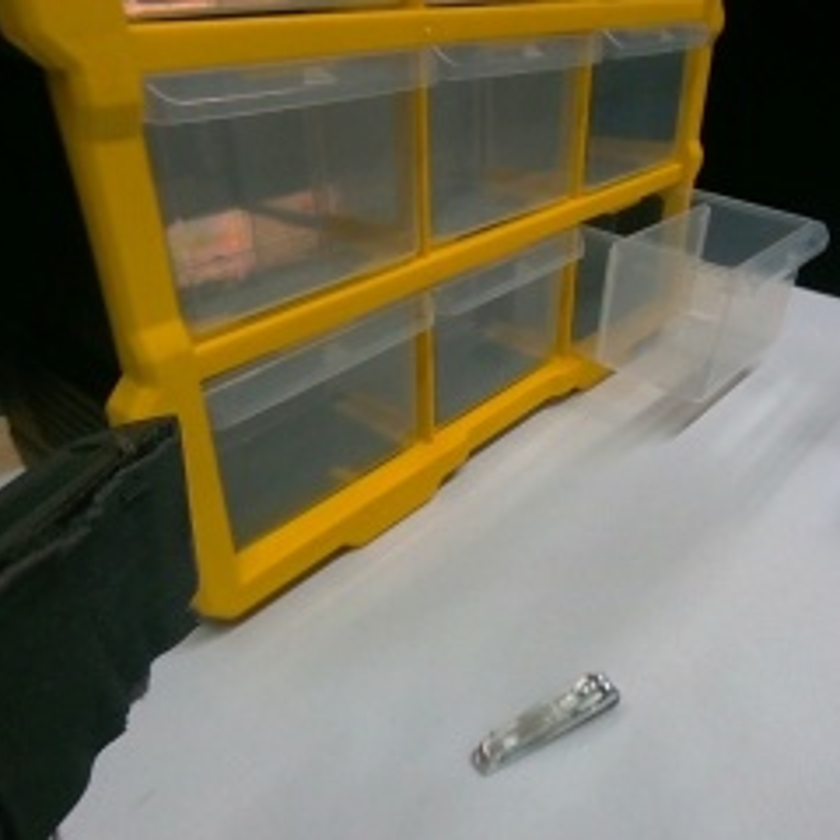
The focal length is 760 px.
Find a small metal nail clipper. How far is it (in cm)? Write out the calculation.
Position in the image: (544, 722)
Endpoints: (474, 762), (611, 684)
Size in pixels = √((611 - 474)² + (762 - 684)²) = 158 px
Physical size ≈ 5.7 cm
Distance from the camera = focal length × physical size / size in pixels = 760 × 5.7 / 158 = 27.4 cm
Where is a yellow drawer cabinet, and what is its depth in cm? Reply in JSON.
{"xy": [145, 330], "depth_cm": 23.0}
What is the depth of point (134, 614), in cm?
8.0
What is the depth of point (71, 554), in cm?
6.9
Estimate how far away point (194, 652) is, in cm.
29.5
